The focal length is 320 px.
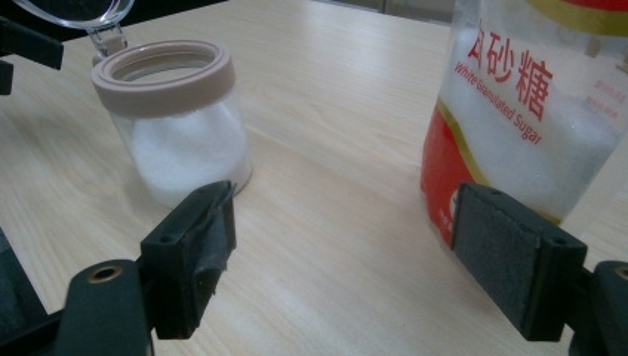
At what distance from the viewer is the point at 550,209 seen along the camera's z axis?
0.127 metres

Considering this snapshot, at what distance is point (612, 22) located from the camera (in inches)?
3.57

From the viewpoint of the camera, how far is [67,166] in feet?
0.905

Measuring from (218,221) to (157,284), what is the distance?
22 millimetres

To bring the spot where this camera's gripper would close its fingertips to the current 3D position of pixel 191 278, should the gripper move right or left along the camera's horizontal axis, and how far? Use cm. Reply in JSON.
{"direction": "left", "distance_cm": 3.5}

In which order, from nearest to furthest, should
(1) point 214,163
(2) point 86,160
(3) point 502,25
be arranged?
1. (3) point 502,25
2. (1) point 214,163
3. (2) point 86,160

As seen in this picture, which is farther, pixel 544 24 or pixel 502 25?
pixel 502 25

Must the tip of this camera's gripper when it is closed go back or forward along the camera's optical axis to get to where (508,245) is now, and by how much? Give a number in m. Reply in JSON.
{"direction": "back", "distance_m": 0.038}

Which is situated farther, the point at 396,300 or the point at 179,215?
the point at 396,300

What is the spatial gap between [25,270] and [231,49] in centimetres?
37.4

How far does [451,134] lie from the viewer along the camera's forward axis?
18.0 centimetres

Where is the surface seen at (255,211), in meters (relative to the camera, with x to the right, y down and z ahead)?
(-0.041, 0.023, 0.226)

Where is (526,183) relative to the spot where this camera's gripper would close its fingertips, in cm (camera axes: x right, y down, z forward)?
(7.9, -0.4, 1.9)

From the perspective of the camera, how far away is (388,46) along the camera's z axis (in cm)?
46.0

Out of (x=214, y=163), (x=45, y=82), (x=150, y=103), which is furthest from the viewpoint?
(x=45, y=82)

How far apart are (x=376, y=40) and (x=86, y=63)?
0.421 m

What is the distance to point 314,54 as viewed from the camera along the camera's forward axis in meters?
0.449

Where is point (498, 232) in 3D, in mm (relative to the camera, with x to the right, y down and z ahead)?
(45, 13, 78)

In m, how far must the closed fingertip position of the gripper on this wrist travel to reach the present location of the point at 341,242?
0.096

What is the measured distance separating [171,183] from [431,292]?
171mm

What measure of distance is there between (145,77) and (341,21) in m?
0.437

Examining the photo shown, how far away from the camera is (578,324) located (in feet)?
0.207

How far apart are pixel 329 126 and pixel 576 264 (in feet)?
0.839

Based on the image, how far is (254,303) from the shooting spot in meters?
0.174

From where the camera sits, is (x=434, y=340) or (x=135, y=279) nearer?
(x=135, y=279)

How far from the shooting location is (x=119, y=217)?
22.7 centimetres

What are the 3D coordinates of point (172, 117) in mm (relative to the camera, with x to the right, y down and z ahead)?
(-77, -33, 176)
